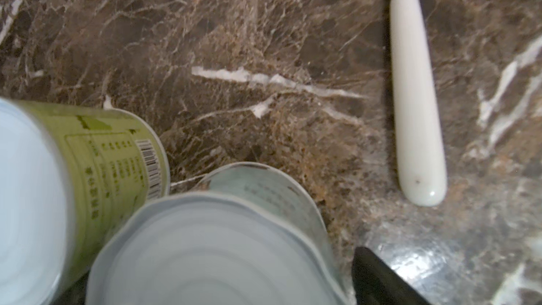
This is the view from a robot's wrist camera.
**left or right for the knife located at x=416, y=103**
right

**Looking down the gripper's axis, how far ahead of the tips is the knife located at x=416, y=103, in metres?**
0.029

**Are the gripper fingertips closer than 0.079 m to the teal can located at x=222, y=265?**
Yes.

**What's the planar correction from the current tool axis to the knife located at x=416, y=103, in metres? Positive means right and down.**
0.072, -0.050

